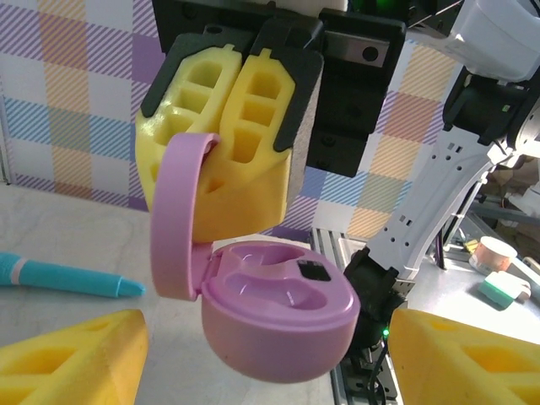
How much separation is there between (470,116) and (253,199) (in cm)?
38.2

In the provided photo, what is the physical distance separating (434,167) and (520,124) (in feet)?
0.308

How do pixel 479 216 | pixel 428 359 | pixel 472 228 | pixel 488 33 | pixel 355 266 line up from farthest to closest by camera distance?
pixel 479 216, pixel 472 228, pixel 355 266, pixel 488 33, pixel 428 359

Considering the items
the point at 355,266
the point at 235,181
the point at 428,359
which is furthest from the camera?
the point at 355,266

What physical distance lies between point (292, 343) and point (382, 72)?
10.7 cm

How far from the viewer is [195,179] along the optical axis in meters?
0.080

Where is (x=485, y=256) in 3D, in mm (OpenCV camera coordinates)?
(503, 122, 749)

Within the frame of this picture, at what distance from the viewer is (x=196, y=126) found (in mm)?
100

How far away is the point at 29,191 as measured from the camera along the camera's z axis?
0.684 m

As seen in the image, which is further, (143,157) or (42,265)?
(42,265)

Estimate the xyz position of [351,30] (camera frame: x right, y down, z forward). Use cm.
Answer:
(3.3, -6.6, 12.6)

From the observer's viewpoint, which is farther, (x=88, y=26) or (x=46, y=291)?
(x=88, y=26)

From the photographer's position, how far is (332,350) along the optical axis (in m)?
0.085

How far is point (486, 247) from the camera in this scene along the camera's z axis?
74.6 centimetres

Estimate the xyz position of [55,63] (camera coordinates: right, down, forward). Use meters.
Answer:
(-0.419, -0.279, 0.654)

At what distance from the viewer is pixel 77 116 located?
27.58 inches

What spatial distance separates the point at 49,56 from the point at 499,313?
3.352 ft

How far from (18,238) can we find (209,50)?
0.609 metres

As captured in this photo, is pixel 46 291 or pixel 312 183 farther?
pixel 312 183

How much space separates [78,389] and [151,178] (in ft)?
0.181

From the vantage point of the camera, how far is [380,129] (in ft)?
2.257

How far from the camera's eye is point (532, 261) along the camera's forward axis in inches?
30.30

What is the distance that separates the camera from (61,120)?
2.315 ft
